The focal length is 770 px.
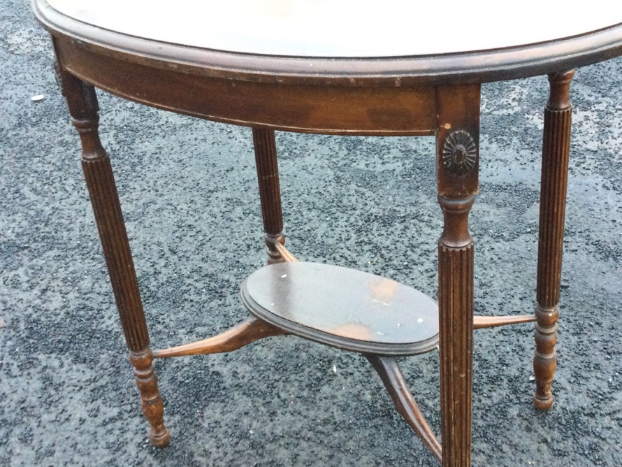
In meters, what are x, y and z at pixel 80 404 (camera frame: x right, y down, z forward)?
(-0.53, 0.40, 1.79)

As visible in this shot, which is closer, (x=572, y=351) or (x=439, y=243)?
(x=439, y=243)

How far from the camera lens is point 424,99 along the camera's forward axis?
3.09 ft

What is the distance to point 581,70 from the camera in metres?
3.33

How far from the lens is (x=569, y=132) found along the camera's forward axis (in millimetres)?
1418

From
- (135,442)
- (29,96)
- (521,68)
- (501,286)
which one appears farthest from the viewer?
(29,96)

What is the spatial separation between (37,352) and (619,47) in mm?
1562

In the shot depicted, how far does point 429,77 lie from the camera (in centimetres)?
90

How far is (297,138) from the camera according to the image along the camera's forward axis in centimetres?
303

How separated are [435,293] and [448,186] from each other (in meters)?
1.13

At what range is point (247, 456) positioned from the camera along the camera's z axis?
5.31 feet

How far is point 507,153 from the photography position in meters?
2.75

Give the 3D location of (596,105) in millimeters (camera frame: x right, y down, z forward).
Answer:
(1133, -509, 3033)

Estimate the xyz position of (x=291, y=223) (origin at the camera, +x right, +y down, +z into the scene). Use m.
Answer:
(-0.06, -0.03, 2.46)

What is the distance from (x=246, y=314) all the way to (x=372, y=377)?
17.1 inches

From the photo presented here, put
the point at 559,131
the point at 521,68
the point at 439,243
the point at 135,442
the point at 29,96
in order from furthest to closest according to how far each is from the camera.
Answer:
the point at 29,96, the point at 135,442, the point at 559,131, the point at 439,243, the point at 521,68

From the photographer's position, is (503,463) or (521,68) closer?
(521,68)

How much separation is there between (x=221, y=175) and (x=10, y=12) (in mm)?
2504

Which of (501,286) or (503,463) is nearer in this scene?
(503,463)

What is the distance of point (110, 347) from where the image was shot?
77.5 inches

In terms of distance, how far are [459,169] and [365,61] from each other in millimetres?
185

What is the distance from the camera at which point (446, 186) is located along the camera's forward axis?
100 cm

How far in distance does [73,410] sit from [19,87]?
2.26m
